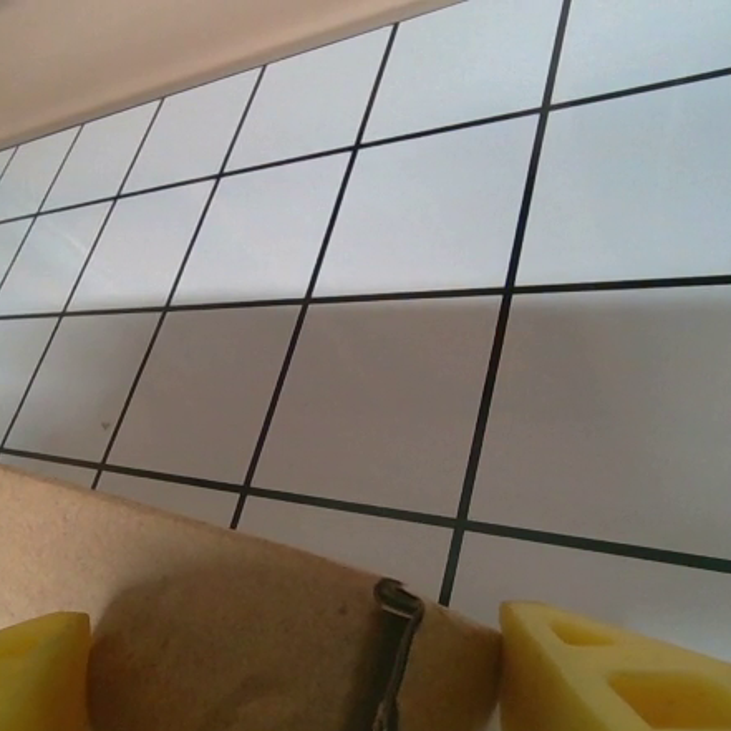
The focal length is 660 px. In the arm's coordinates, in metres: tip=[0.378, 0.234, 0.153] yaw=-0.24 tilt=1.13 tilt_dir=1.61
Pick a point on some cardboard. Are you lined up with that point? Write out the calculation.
Cardboard: pixel (256, 667)
Going straight down, the gripper lands at: (290, 646)
Gap right in the image ≈ 0.002 m
Gap up in the image ≈ -0.006 m
Image right, in the arm's axes = (cos(yaw), sin(yaw)) = (cos(-0.24), sin(-0.24)) = (0.971, -0.238)
Image up, in the arm's axes = (-sin(yaw), cos(yaw)) = (0.238, 0.971)
Move = gap right × image right + gap up × image up = 0.002 × (0.971, -0.238) + (-0.006) × (0.238, 0.971) = (0.001, -0.006) m
Target = tip + move = (0.378, 0.234) + (0.001, -0.006) = (0.379, 0.228) m
Length of the move = √(0.001² + (-0.006)²) = 0.006 m
Lined up (within 0.02 m)? 0.006 < 0.02, so yes
